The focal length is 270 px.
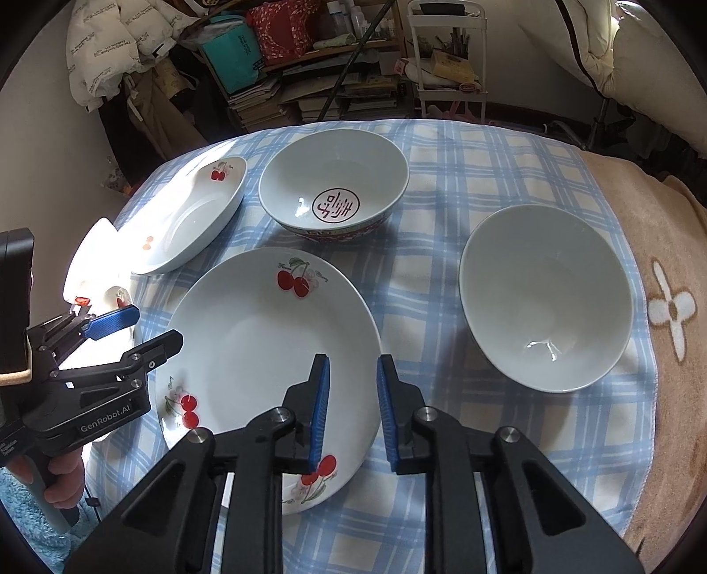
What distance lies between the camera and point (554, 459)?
0.108m

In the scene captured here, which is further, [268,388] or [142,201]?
[142,201]

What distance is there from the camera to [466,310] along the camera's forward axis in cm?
12.3

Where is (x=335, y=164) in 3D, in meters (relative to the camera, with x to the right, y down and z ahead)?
(-0.015, -0.116, 0.225)

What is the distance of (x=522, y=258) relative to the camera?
14.9 centimetres

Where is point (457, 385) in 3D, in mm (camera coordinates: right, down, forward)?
(64, 56, 150)

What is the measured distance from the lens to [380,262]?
0.201 meters

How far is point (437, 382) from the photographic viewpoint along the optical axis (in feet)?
0.504

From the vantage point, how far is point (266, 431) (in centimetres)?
6.9

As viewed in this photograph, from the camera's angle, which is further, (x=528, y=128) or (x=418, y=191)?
(x=528, y=128)

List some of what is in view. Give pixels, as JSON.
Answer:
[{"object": "brown blanket", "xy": [663, 274]}, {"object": "white rack", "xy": [446, 53]}]

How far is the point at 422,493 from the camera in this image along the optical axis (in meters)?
0.124

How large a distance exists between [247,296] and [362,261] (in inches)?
3.78

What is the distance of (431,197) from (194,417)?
0.895 feet

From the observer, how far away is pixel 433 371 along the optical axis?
0.157 metres

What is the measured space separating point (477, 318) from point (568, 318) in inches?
3.13

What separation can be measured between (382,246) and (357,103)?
90.0 cm

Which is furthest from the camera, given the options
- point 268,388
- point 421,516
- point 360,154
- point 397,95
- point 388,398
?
point 397,95
